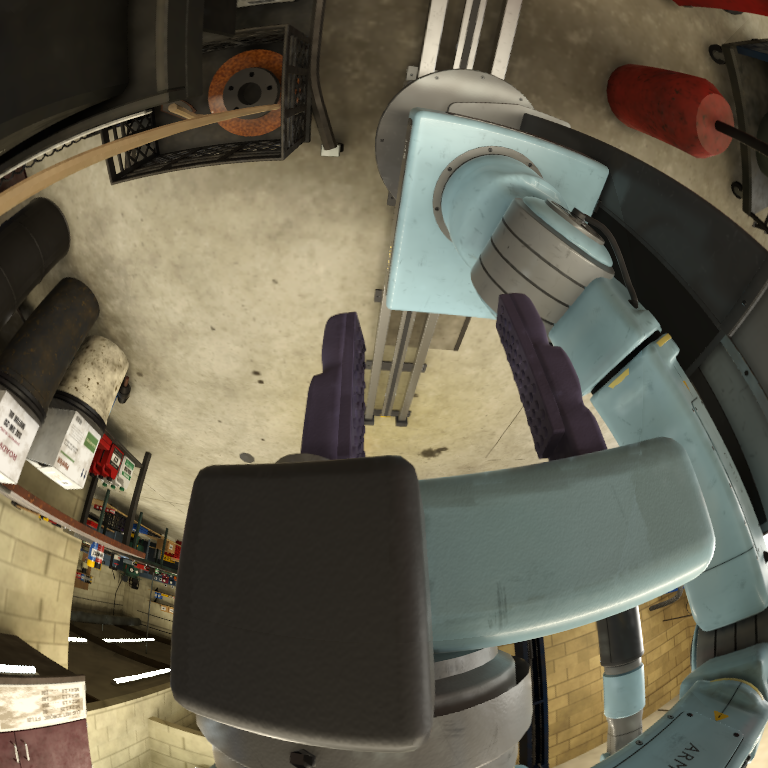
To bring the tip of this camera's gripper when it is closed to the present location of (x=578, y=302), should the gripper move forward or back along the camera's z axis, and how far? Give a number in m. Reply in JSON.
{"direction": "forward", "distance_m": 0.121}

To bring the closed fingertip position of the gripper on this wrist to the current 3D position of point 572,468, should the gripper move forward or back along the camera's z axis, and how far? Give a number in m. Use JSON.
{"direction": "back", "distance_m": 0.064}

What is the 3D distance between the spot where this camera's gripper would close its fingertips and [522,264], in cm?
19.0

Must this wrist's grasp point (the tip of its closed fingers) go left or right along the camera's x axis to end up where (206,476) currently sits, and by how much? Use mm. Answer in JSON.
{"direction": "left", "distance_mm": 17}

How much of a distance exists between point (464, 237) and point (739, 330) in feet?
1.038

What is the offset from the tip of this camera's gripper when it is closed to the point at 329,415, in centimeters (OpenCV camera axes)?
(-0.7, 2.9, -3.3)

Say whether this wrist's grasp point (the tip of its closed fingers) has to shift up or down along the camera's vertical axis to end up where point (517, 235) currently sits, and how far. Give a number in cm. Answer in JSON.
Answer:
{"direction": "up", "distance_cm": 10.2}

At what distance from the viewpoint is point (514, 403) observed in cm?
192.4

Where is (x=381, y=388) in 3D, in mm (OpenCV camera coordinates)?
(-13, 24, 1764)

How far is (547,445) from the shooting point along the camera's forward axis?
0.253 ft

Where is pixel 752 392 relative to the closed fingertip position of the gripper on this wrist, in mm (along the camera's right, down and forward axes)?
(340, 28, 45)

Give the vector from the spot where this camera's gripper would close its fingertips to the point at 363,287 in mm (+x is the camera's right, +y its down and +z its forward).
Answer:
(-73, -358, 1136)

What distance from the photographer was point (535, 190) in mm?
284

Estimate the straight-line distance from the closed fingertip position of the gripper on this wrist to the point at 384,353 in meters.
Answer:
1.441

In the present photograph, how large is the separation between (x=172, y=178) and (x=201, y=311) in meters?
0.618

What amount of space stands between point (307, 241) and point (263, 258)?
187mm

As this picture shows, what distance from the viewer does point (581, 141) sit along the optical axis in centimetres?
37.4

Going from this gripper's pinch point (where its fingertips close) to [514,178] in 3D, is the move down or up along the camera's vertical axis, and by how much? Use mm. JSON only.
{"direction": "up", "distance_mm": 192}

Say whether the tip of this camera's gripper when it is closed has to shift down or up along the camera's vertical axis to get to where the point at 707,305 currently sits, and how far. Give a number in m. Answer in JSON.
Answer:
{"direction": "up", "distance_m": 0.060}

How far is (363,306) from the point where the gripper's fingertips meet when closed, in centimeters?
125.0
